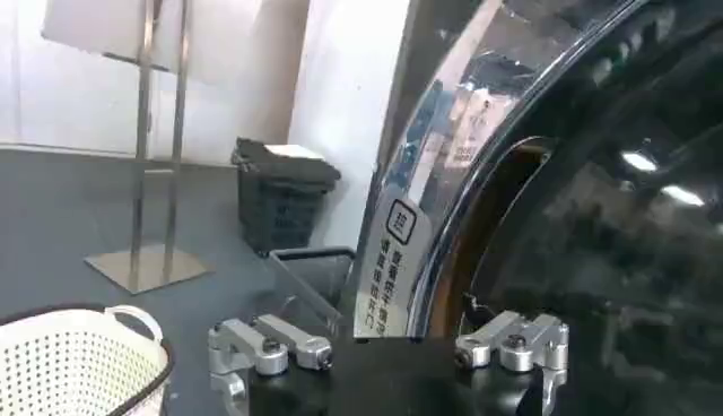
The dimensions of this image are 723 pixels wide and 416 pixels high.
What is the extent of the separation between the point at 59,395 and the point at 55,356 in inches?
2.69

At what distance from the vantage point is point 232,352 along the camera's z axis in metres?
0.138

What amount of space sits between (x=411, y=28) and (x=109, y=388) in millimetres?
764

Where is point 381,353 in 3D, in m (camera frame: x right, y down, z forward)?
(0.006, 0.053, 0.139)

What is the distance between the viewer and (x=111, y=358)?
63.9 centimetres

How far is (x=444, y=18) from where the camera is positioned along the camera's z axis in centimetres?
22.9

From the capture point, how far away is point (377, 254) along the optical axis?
0.214 meters

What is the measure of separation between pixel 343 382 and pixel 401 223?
3.86 inches

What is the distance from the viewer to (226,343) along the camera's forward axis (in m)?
0.139

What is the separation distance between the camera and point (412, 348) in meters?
0.142

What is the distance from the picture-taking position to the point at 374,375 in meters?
0.125

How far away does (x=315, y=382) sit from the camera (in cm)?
12.1

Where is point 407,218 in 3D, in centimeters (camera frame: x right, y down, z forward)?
(2.3, 0.3, 19.9)

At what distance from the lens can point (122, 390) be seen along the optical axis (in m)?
0.633

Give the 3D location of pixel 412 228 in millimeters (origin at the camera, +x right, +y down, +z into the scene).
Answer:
(26, 8, 197)

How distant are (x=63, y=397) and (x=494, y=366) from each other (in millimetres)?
809
